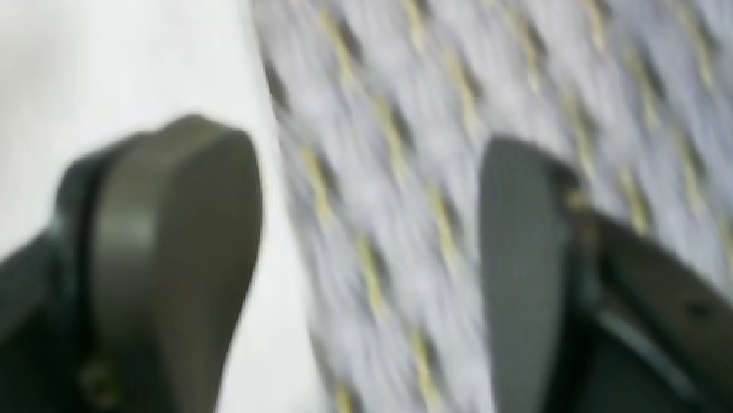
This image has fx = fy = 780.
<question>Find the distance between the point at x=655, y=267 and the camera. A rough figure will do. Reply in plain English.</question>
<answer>The estimated depth of the point at x=655, y=267 from the camera is 3 inches.</answer>
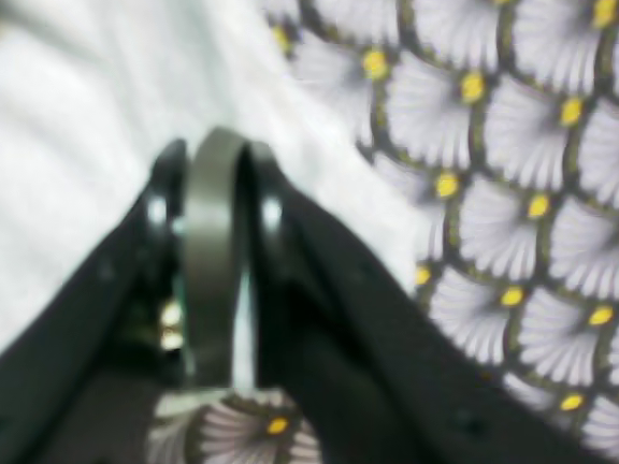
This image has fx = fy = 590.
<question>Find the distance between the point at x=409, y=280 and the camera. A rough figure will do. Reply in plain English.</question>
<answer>The estimated depth of the point at x=409, y=280 from the camera is 7 inches.</answer>
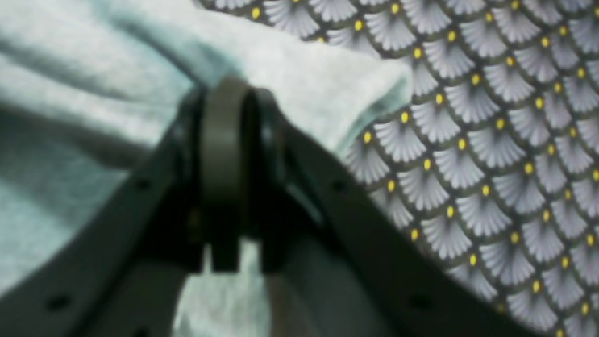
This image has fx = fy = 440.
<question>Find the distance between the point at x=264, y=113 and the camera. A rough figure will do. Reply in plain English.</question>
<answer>The estimated depth of the point at x=264, y=113 from the camera is 4 inches.</answer>
